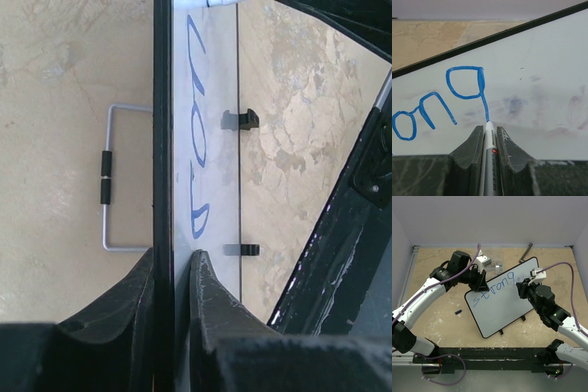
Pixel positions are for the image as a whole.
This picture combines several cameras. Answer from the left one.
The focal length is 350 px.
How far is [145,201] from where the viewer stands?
0.37 metres

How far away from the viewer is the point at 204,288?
9.8cm

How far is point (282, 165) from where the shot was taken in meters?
0.44

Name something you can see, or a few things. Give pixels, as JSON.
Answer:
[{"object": "wire stand", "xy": [106, 166]}]

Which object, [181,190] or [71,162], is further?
[71,162]

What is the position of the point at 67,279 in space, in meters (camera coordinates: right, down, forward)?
(-0.125, 0.081, 0.339)

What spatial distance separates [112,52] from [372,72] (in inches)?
14.76

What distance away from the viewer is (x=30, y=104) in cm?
33.9

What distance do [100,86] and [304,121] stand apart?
0.857 ft

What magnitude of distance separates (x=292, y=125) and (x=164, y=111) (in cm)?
37.6

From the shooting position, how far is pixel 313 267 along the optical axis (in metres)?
0.44

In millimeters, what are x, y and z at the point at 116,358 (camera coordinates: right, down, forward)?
(-11, 22, 48)

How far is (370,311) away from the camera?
0.47 m

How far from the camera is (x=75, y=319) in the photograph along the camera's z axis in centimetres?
7.7

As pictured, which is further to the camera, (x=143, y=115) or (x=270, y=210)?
(x=270, y=210)

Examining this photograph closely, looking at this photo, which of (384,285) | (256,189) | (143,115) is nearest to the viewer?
(143,115)

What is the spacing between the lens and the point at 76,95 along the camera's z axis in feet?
1.17

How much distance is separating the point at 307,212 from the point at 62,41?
13.59 inches
